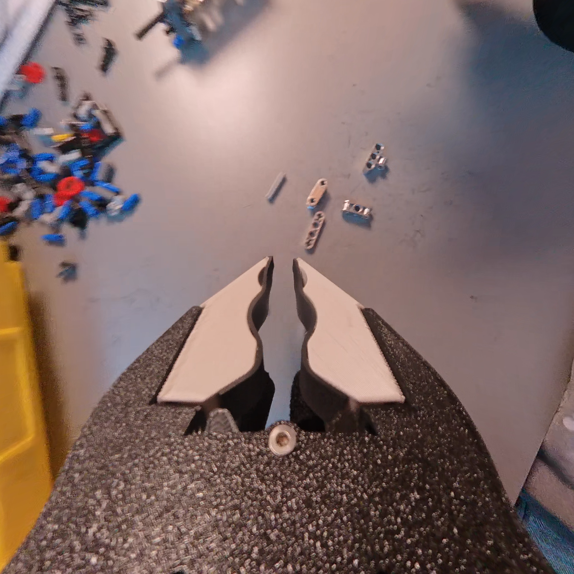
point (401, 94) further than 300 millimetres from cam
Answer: No
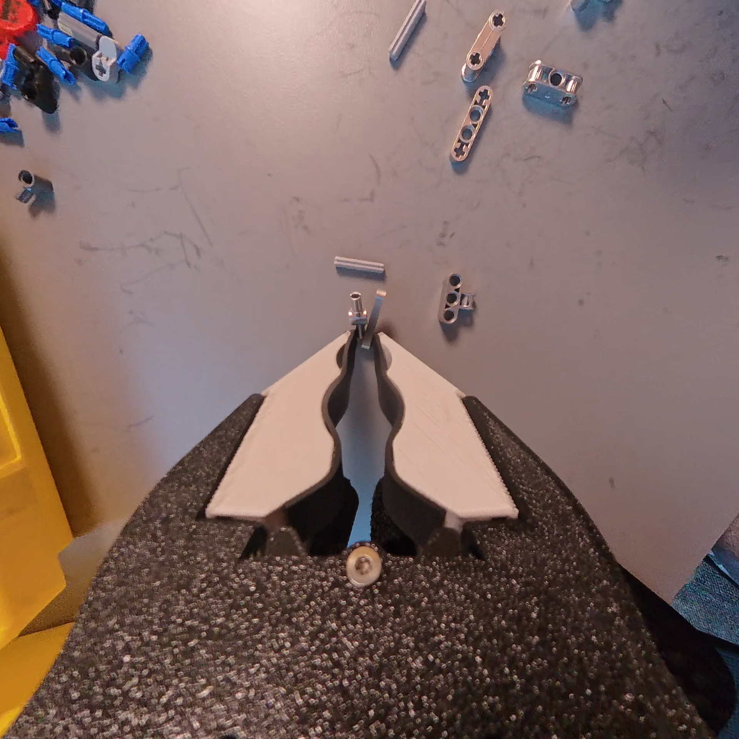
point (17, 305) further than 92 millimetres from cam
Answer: Yes
